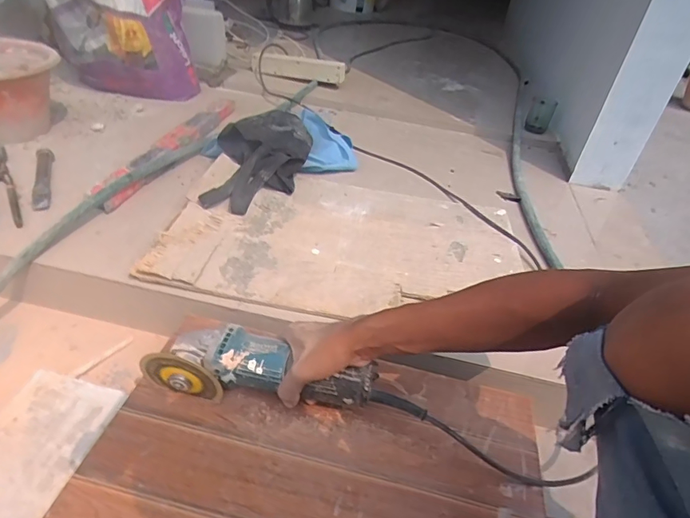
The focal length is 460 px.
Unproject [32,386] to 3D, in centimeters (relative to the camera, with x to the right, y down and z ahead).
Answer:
(-38.3, 15.6, 55.8)

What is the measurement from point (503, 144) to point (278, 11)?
135.6 centimetres

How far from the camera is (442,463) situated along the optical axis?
523mm

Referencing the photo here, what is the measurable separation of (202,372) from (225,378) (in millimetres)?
32

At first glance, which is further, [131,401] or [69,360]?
[69,360]

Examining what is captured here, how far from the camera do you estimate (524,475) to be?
1.725 ft

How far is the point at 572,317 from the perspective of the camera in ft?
1.44

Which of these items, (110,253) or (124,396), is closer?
(124,396)

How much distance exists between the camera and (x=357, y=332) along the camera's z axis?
48.6 cm

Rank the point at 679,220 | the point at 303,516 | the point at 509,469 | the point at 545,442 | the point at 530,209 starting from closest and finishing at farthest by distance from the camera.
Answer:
1. the point at 303,516
2. the point at 509,469
3. the point at 545,442
4. the point at 530,209
5. the point at 679,220

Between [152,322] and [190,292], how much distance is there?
0.342ft

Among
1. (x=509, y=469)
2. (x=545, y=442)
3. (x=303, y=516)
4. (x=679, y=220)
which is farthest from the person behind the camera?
(x=679, y=220)

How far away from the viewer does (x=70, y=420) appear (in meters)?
0.53

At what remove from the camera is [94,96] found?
1249mm

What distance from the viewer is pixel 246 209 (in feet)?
2.74

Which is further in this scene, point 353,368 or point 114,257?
point 114,257

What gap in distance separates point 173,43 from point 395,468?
3.979 feet

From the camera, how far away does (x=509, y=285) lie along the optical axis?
46.8 centimetres

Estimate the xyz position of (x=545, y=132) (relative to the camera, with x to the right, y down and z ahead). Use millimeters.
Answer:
(604, -381, 1371)

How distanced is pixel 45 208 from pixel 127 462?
0.52 metres

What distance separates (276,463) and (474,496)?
22.1 centimetres

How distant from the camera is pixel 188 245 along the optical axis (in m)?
0.72

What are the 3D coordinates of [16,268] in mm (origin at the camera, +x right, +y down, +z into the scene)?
(-483, 15, 670)
